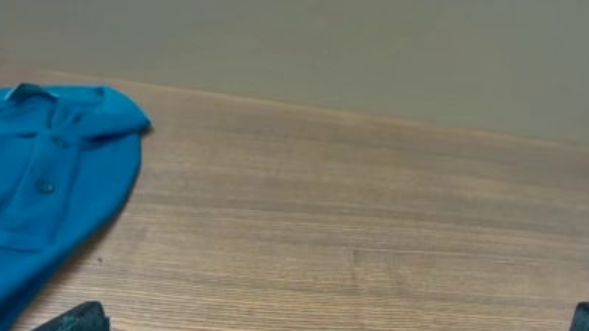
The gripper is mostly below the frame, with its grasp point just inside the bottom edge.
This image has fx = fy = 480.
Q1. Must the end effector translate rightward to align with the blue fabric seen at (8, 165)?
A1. no

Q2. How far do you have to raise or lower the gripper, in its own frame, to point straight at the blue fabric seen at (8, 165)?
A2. 0.095 m down

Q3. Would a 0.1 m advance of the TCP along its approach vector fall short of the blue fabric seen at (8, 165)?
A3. yes

